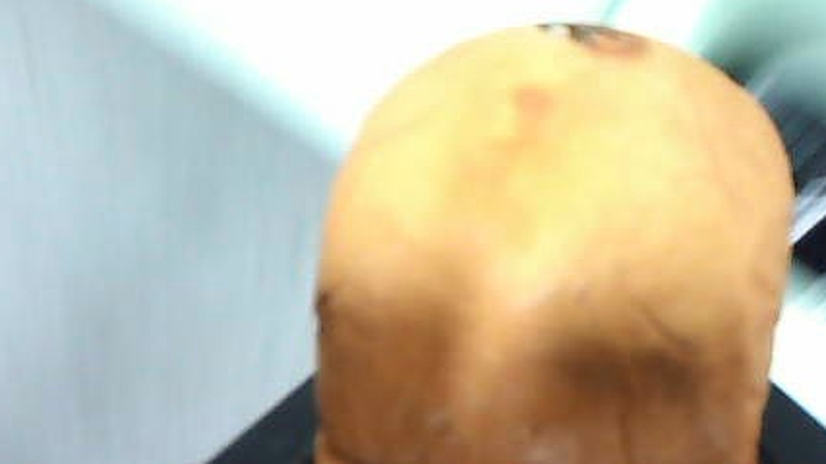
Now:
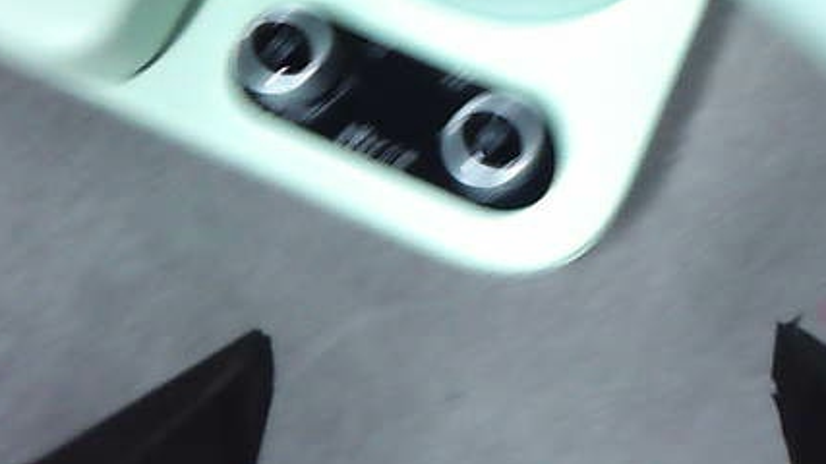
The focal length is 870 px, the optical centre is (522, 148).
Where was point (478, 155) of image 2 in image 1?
out of view
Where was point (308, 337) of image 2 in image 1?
hidden
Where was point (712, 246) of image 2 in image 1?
out of view
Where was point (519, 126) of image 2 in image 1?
out of view
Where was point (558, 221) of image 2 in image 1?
out of view
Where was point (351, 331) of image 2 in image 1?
hidden
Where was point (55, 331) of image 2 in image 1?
hidden
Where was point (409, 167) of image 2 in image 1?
out of view
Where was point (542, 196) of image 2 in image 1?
out of view
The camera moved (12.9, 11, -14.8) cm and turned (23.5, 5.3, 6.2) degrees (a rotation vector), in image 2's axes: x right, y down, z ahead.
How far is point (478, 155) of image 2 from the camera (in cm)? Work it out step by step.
Same point in image 1: out of view, so can't triangulate
Estimated depth ≈ 31.3 cm
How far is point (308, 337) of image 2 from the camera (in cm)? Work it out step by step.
Same point in image 1: hidden, so can't triangulate
Estimated depth ≈ 36.8 cm
